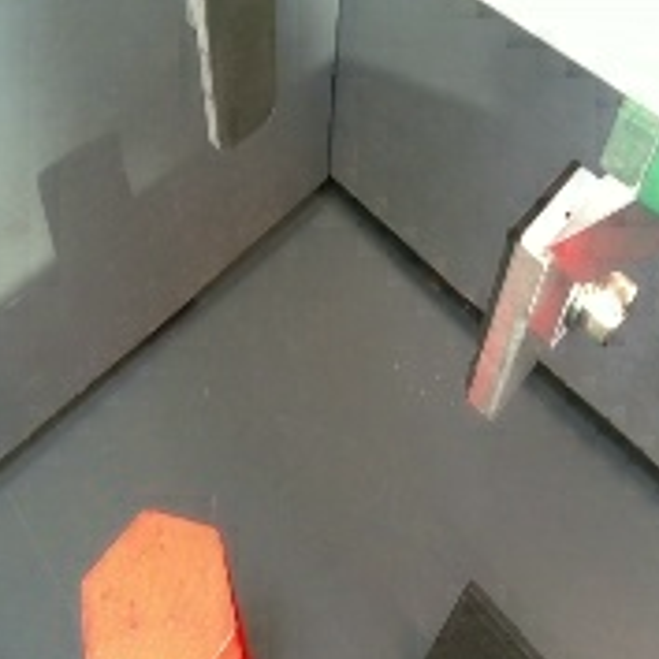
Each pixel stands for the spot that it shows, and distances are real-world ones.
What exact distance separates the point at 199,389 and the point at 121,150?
4.39 inches

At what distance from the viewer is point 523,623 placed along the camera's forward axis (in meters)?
0.277

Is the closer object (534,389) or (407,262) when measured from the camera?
(534,389)

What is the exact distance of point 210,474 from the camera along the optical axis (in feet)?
1.018

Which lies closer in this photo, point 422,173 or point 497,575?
point 497,575

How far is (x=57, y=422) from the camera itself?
0.323 meters

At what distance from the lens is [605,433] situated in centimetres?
32.8

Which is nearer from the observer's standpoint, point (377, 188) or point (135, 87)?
point (135, 87)

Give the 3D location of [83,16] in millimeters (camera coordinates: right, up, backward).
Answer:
(-135, 129, -318)

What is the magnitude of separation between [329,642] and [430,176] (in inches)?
8.39

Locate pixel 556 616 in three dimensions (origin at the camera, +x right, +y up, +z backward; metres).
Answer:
(0.109, -0.104, -0.279)

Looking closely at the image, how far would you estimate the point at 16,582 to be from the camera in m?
0.280

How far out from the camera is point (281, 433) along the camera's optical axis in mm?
324

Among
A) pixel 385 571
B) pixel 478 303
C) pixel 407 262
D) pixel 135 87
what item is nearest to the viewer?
pixel 385 571

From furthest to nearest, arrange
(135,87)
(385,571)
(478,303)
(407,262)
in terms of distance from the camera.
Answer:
(407,262) > (478,303) > (135,87) > (385,571)

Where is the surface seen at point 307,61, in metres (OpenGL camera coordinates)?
(-0.015, 0.132, -0.386)

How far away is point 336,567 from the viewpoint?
288 mm

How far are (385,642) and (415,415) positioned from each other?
0.321 ft

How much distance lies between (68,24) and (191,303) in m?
0.135

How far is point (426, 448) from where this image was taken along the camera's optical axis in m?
0.321

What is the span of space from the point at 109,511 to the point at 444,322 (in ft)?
0.692

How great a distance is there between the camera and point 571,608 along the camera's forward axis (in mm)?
281

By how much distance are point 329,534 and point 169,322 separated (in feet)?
0.471
